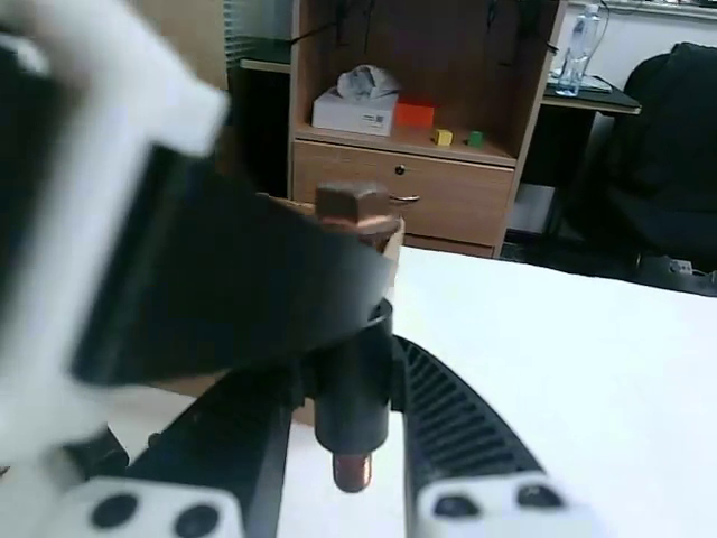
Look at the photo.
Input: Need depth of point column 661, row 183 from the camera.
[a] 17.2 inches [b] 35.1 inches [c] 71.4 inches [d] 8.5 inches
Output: [c]
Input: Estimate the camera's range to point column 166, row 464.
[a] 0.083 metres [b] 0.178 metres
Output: [a]
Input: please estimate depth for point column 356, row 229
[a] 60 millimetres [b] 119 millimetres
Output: [b]
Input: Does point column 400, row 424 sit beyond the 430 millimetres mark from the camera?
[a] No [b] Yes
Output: [a]
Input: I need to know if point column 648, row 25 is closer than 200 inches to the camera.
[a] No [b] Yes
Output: [b]
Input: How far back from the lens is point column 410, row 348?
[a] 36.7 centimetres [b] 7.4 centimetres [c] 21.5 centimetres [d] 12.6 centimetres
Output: [d]
